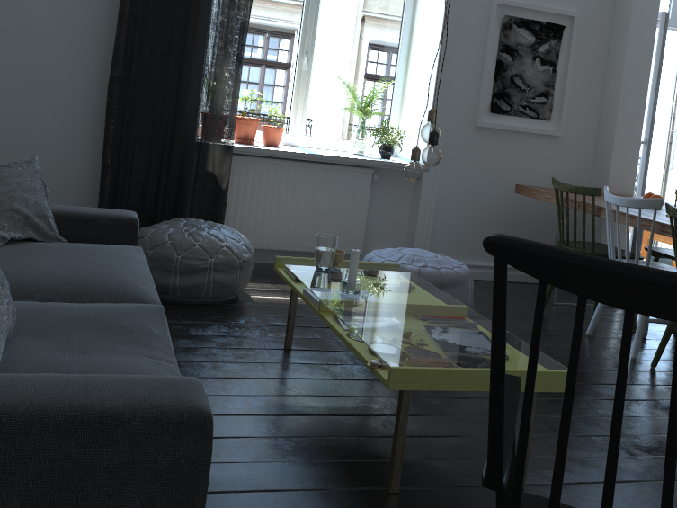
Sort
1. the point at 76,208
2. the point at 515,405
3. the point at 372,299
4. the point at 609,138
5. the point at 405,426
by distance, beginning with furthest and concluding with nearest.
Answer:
the point at 372,299 → the point at 609,138 → the point at 76,208 → the point at 405,426 → the point at 515,405

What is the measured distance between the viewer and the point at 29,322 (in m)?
2.32

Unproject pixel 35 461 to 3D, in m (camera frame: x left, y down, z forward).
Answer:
(0.57, 0.38, 1.54)

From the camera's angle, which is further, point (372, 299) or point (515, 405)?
point (372, 299)

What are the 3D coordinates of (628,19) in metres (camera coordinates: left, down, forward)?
(-2.05, -1.64, 5.45)

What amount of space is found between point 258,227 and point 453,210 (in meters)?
1.38

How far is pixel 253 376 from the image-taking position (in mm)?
3266

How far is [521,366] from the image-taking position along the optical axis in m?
7.41

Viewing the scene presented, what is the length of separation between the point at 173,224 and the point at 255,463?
2024mm

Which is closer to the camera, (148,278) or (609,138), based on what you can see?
(148,278)

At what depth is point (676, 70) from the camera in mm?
15655

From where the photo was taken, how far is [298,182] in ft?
17.0

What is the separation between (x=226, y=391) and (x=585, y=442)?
4.38 ft

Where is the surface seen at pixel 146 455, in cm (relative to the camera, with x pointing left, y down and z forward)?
(37, 39, 161)

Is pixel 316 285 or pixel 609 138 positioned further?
pixel 316 285

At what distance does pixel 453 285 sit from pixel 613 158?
224 centimetres

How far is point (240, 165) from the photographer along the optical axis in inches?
198

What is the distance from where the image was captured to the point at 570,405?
0.97 m

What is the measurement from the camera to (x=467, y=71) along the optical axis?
5.35 meters

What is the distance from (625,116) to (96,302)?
4.20 metres

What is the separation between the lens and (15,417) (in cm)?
152

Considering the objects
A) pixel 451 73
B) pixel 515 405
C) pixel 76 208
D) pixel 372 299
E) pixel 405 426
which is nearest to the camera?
pixel 515 405

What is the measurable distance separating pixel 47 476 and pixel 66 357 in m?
0.58
